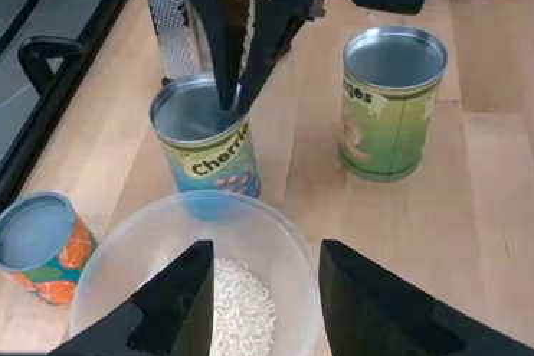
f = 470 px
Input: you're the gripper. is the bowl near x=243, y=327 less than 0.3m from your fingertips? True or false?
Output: true
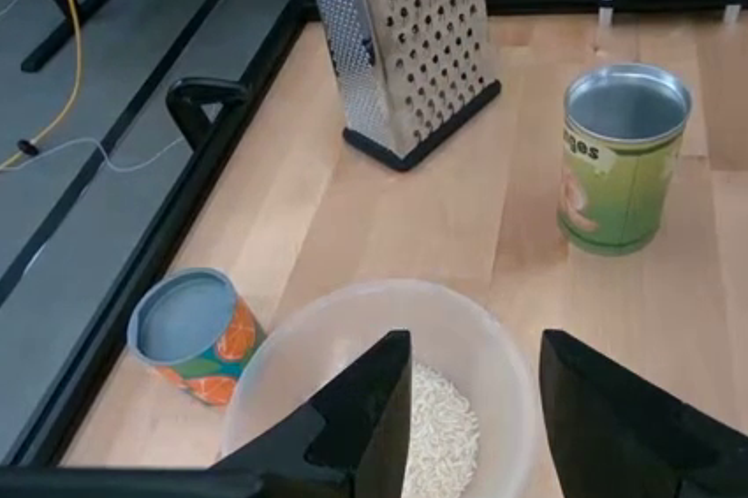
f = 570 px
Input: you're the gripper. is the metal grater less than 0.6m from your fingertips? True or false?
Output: true
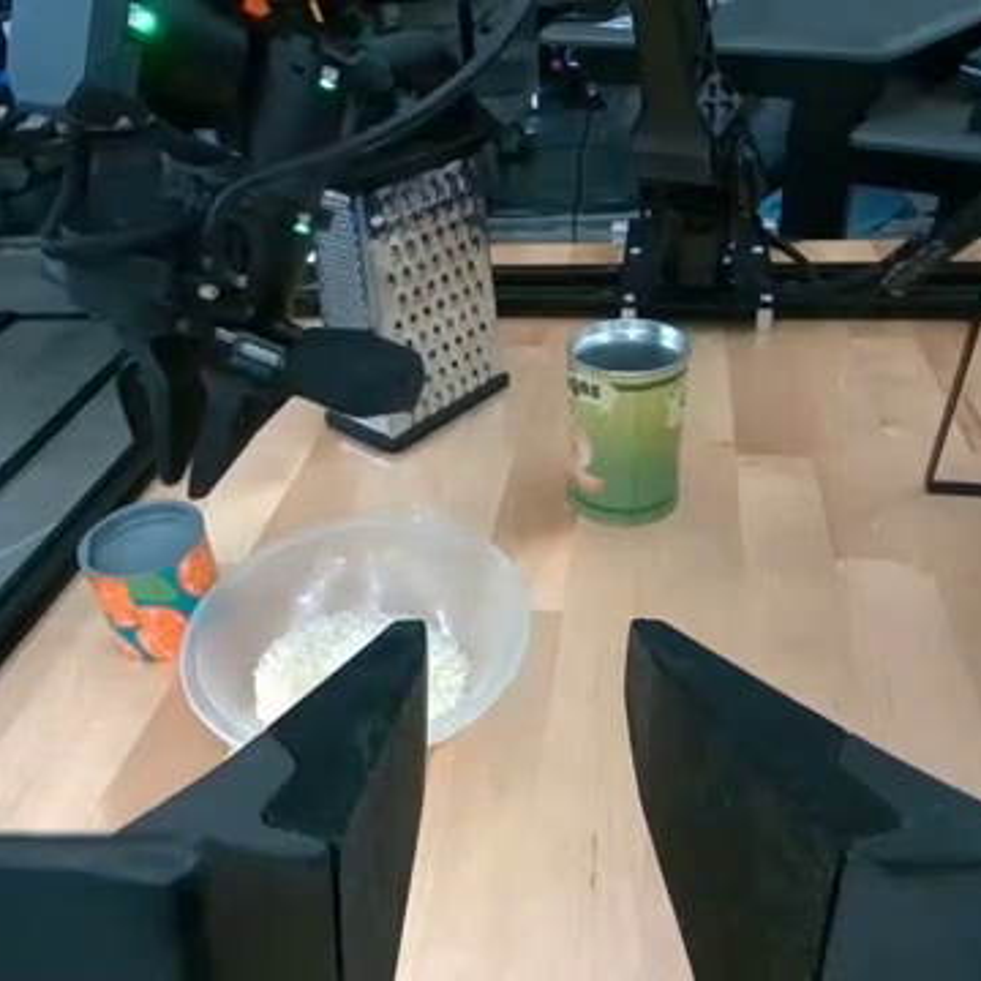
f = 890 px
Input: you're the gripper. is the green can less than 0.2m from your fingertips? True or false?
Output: false
